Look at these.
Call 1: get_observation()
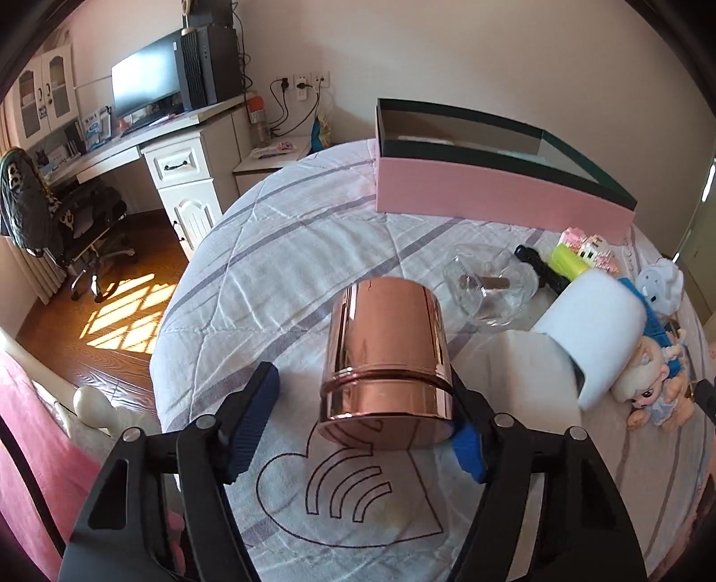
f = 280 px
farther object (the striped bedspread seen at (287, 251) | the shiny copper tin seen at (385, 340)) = the striped bedspread
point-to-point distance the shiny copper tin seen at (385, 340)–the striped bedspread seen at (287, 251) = 0.10 meters
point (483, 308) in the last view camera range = 0.14 meters
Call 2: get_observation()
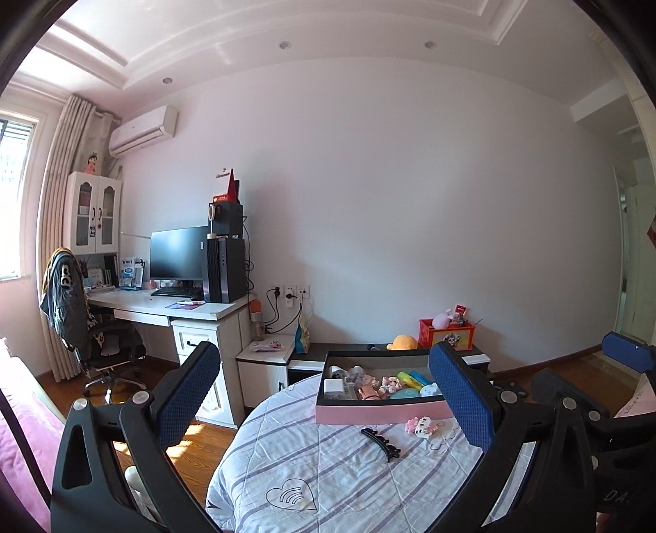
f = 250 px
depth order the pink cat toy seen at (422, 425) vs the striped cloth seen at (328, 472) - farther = the pink cat toy
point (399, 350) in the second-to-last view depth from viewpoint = 0.08 meters
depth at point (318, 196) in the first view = 0.21 meters
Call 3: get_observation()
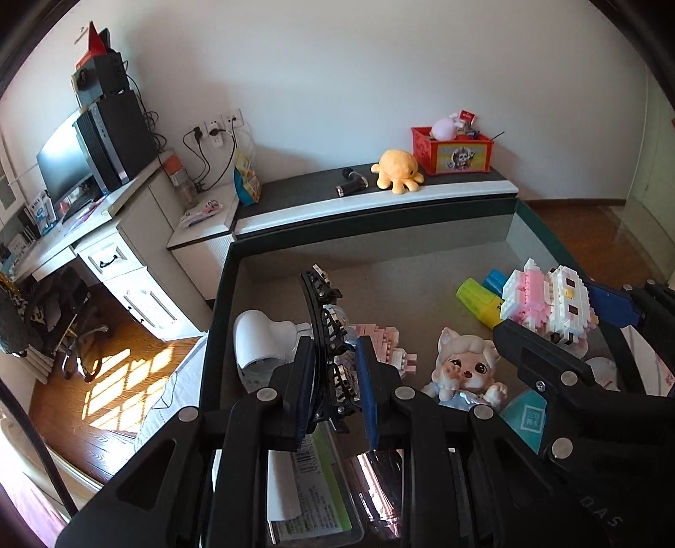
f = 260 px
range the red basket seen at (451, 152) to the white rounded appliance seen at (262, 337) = 1.07 meters
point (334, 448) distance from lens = 0.12 meters
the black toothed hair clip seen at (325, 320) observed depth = 0.13 meters
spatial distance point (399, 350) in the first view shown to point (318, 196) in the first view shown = 0.17 meters
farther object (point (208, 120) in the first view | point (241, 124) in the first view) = point (241, 124) in the first view
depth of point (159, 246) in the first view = 1.35 meters
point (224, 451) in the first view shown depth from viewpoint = 0.06 meters
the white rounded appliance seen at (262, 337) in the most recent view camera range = 0.15 meters
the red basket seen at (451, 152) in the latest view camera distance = 0.90 meters
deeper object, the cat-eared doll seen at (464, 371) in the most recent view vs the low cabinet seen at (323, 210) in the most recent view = the low cabinet
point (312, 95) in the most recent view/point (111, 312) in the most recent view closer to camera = point (312, 95) in the most recent view
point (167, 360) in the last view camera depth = 1.02 meters
